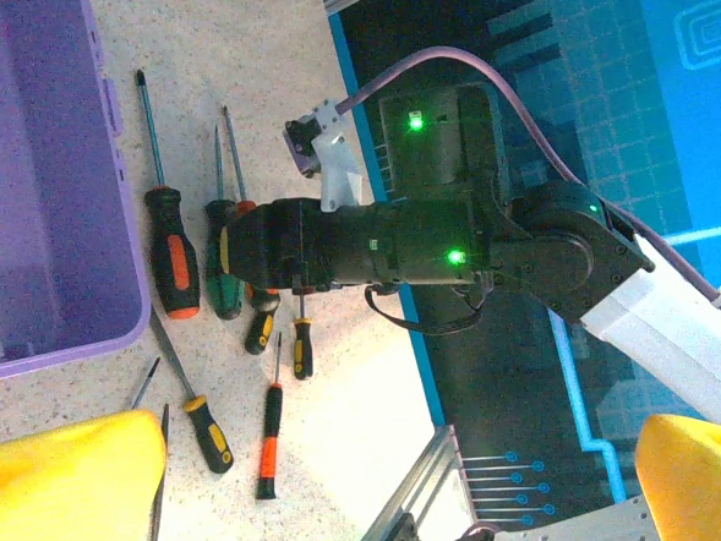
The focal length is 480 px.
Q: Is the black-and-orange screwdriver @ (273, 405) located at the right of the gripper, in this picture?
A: No
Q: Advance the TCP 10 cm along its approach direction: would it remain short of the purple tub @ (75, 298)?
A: Yes
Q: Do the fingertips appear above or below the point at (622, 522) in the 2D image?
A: In the 2D image, the fingertips are above the point at (622, 522).
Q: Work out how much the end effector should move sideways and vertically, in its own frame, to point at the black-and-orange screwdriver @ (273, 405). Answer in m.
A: Aligning the claw with the black-and-orange screwdriver @ (273, 405) in gripper coordinates takes 0.110 m left and 0.229 m down.
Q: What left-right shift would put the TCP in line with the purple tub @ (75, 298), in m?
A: The lateral move that lines the hand up with the purple tub @ (75, 298) is 0.191 m left.
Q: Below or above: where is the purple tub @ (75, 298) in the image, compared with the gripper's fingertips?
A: The purple tub @ (75, 298) appears above the gripper's fingertips in the image.
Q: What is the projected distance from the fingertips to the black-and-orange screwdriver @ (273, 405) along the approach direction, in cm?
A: In the pointing direction, the distance still to close between the jaws and the black-and-orange screwdriver @ (273, 405) is 24.7 cm.
